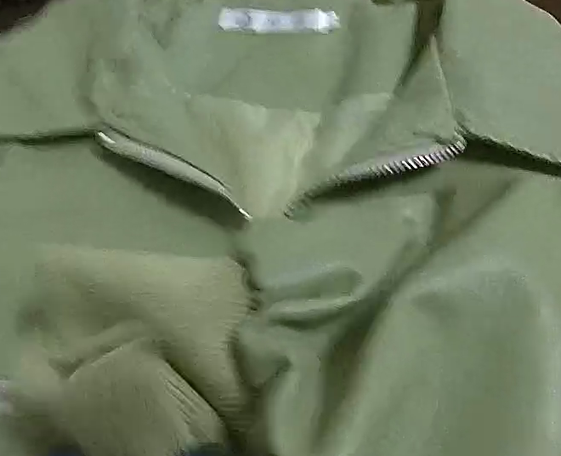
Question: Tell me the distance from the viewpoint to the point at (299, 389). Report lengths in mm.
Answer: 106 millimetres

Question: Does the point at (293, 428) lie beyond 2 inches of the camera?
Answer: yep

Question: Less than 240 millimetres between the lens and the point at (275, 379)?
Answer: yep

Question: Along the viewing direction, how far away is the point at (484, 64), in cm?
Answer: 21.7 centimetres

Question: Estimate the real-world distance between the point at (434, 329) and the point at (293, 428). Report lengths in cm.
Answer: 3.8 centimetres

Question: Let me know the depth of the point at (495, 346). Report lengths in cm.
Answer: 10.9 centimetres

